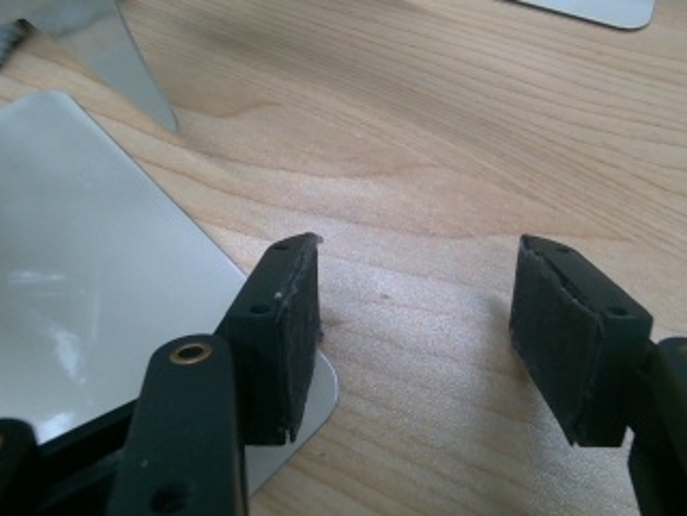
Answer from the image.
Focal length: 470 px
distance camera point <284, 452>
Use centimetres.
Roughly 9.6 cm.
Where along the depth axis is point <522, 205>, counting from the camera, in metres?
Roughly 0.123 m.
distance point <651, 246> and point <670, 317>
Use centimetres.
Roughly 2.0 cm.
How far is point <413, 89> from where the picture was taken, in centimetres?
Roughly 14.8 cm.
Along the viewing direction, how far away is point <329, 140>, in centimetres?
Roughly 13.8 cm.
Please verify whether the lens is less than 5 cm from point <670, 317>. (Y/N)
N.
